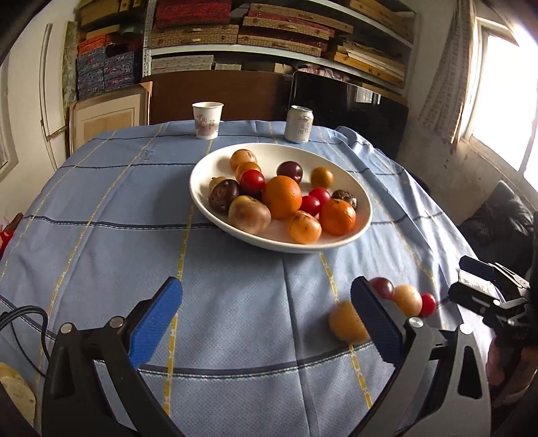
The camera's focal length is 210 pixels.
Quick check: width of the small glossy red tomato located at [253, 181]? Measure in m. Format: JSON Answer: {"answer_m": 0.030}
Can you tell me which is farther away, the small glossy red tomato located at [253, 181] or the tan fruit located at [346, 325]? Format: JSON Answer: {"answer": "small glossy red tomato"}
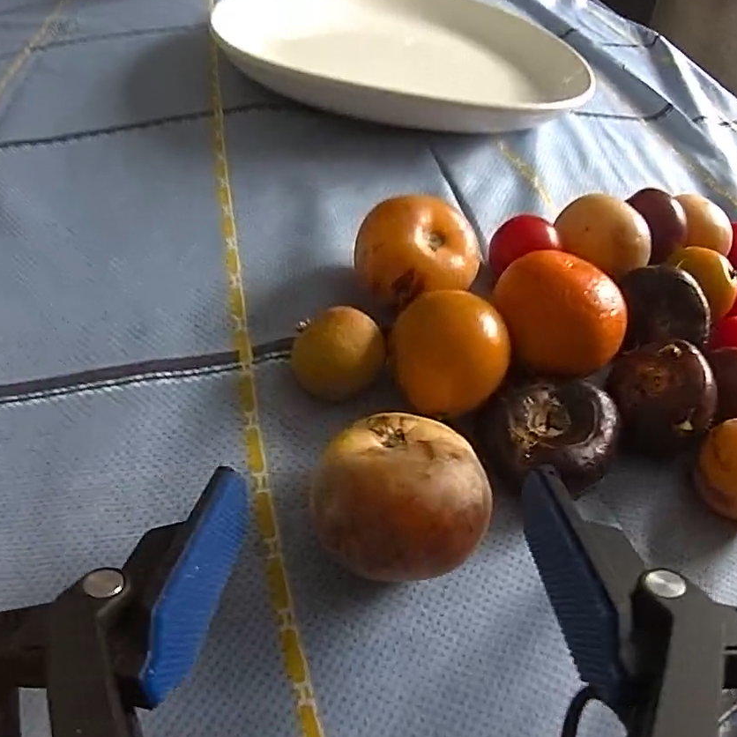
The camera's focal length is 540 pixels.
Quick check: width of the brownish round fruit located at [402, 500]? Measure in m. Format: JSON Answer: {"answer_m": 0.042}
Can you tell me which is farther away, the white plate or the brownish round fruit located at [402, 500]? Format: JSON Answer: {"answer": "white plate"}
